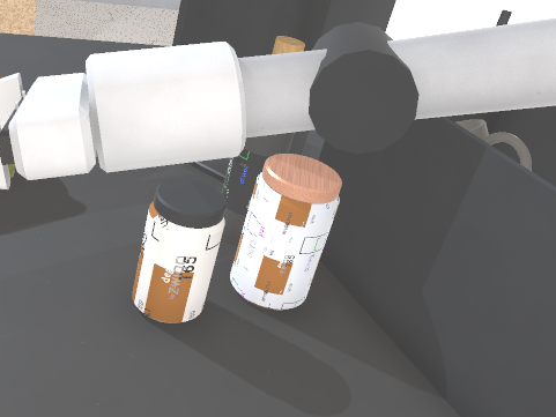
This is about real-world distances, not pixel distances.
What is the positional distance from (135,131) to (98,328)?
1.001 ft

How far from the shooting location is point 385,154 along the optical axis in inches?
26.83

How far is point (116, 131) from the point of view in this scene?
0.325 metres

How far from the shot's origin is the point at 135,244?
0.710 meters

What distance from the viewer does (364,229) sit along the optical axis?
2.338 ft

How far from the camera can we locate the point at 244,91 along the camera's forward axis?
1.134ft

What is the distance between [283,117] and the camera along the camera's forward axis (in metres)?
0.356

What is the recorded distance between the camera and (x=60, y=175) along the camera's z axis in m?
0.294

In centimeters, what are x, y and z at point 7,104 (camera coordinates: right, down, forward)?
(-15.5, -6.0, 37.8)

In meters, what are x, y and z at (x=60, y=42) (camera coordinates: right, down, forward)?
(-0.396, -0.303, 1.205)

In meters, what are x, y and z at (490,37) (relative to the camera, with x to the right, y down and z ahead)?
(0.106, -0.086, 0.346)

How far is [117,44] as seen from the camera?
4.184ft

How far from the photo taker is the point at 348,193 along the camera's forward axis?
733 mm

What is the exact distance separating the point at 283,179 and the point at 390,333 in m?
0.199

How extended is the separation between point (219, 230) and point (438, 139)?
0.215m

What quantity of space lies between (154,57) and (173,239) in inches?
9.93

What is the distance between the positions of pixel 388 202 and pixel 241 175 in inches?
6.22
